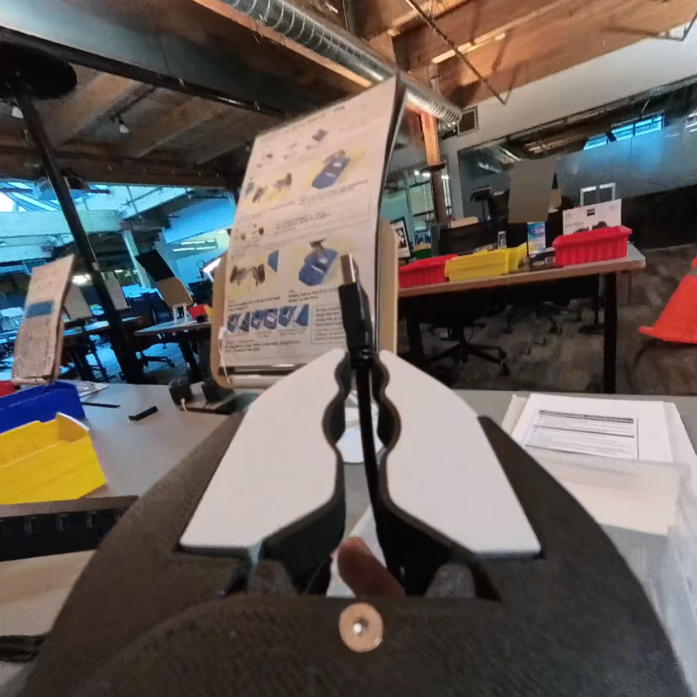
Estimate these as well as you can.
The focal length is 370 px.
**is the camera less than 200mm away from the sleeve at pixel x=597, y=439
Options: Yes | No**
No

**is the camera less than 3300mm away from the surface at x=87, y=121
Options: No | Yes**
No

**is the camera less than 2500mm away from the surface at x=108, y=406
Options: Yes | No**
Yes

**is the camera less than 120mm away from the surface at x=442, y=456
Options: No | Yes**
Yes

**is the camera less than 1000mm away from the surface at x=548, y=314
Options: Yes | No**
No

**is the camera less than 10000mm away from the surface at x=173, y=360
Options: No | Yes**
Yes

